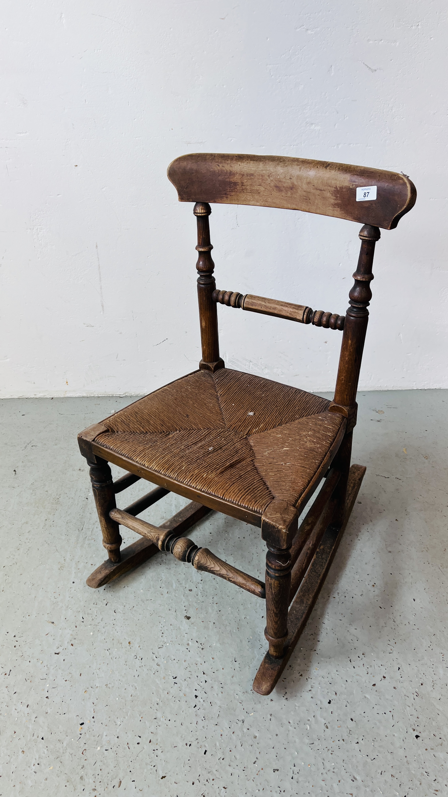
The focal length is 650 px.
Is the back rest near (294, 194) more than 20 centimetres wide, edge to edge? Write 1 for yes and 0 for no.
1
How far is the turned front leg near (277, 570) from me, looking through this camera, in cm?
I'd estimate 96.2 centimetres.
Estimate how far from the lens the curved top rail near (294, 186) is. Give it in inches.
Maybe 41.2 inches.
